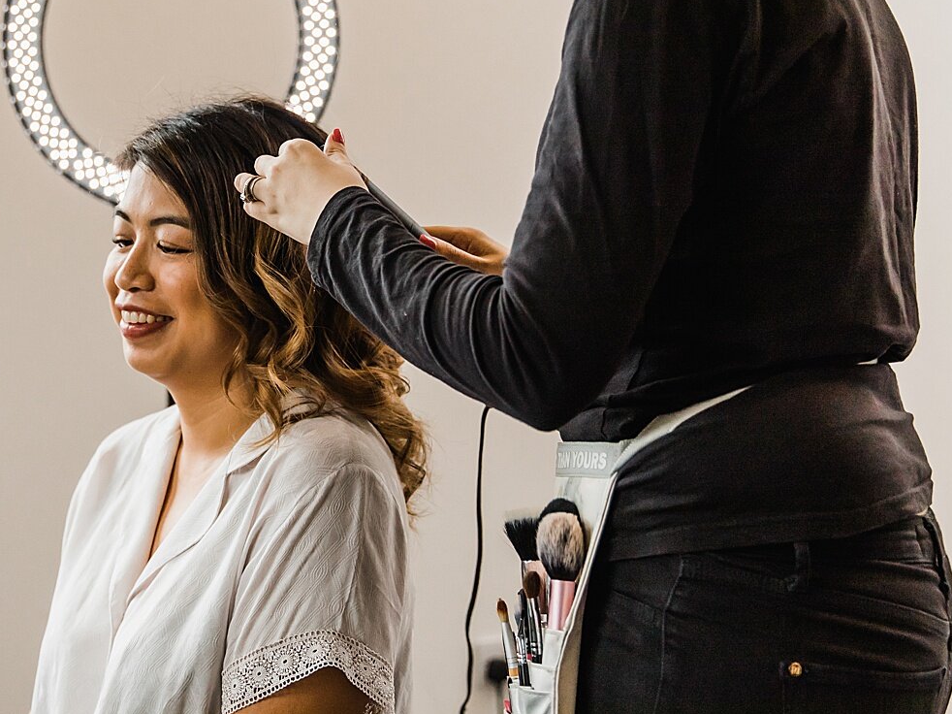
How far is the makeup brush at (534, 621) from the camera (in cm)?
110.4
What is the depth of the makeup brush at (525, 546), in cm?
116.0
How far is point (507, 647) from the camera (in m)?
1.144
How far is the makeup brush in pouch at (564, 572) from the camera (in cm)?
106.8
